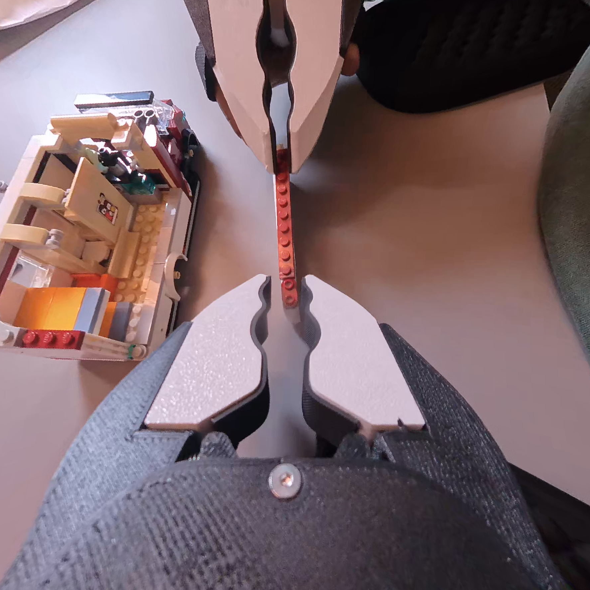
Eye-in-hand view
Estimate depth: the spot at (328, 324). In centimetres, please.
Answer: 9.5 cm
Is it the spot at (553, 10) or the long thin red studded plate at (285, 226) that's farther from the camera?
Answer: The spot at (553, 10)
Can you tell me which is farther away, the spot at (59, 119) or the green cushion at (573, 219)?
Answer: The green cushion at (573, 219)
how far away is the spot at (528, 456) from the camera in this shot
In centimetres, please.
Answer: 13.7 cm
Could you check which is nearer to the camera, the grey table at (417, 236) or the spot at (481, 85)?
Answer: The grey table at (417, 236)
Could you estimate how far the part-built brick vehicle model at (81, 240) is from the camera in centimetres?
Answer: 16.3 cm
